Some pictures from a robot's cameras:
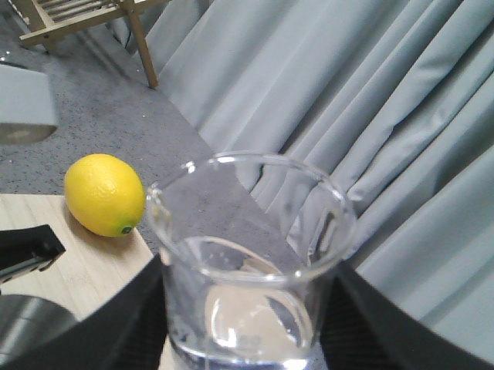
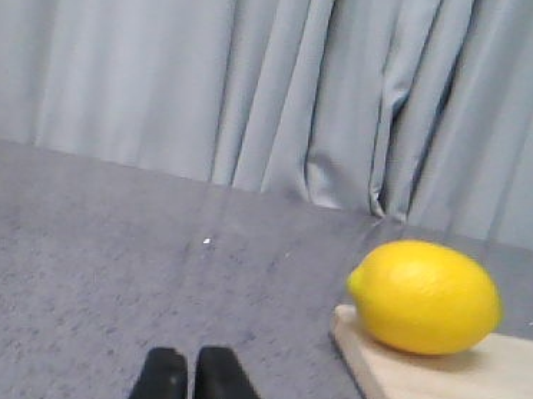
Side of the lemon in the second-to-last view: left.
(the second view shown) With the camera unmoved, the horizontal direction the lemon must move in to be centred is left.
